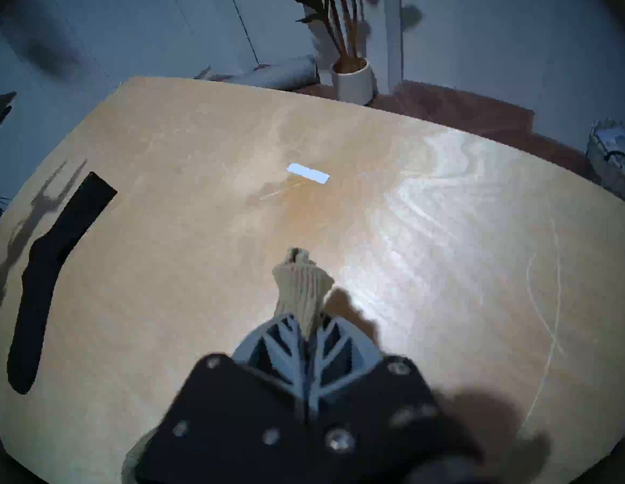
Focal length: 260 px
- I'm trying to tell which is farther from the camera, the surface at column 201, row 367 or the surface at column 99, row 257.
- the surface at column 99, row 257
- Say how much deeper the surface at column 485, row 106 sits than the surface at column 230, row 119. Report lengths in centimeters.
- about 93.1 centimeters
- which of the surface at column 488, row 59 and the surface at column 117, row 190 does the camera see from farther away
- the surface at column 488, row 59
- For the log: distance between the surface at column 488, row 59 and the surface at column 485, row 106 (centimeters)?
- about 24.6 centimeters
